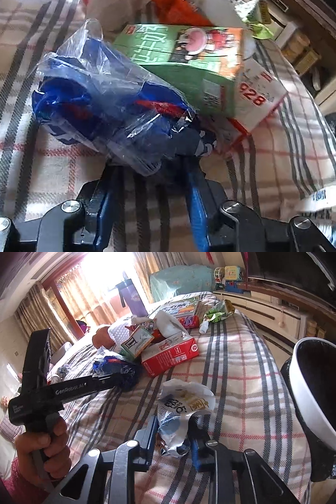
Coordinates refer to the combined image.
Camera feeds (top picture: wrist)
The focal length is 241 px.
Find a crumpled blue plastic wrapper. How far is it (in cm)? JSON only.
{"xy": [115, 110], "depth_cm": 9.4}
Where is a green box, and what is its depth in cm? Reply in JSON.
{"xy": [189, 63], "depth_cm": 12.5}
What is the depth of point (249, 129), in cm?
13.9
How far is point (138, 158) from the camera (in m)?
0.101
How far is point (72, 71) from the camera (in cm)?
9.2
